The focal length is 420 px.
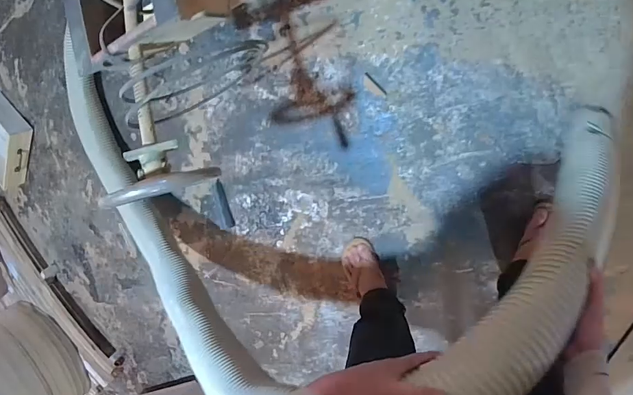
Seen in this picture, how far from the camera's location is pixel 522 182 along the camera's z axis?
1019mm

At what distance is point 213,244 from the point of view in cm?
141.5

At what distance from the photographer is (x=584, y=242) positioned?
0.564m

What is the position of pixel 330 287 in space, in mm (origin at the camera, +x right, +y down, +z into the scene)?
(45, 290, 1336)

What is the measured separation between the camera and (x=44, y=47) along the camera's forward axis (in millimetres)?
1508

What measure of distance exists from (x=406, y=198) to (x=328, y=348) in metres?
0.625

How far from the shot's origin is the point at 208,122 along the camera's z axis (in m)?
1.301

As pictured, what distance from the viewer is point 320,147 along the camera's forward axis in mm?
1193

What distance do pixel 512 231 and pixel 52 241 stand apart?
200.4cm

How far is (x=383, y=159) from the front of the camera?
44.49 inches

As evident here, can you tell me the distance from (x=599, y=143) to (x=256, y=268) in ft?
3.571

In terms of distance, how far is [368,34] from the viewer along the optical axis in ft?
3.447

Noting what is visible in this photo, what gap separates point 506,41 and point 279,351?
1268 millimetres

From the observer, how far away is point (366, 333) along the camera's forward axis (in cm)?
109.3

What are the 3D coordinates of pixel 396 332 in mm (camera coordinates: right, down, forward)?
(206, 351, 1052)

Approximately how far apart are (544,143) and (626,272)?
0.437 meters

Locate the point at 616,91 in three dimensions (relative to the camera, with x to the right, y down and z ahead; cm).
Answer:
(74.1, -29.1, 84.7)
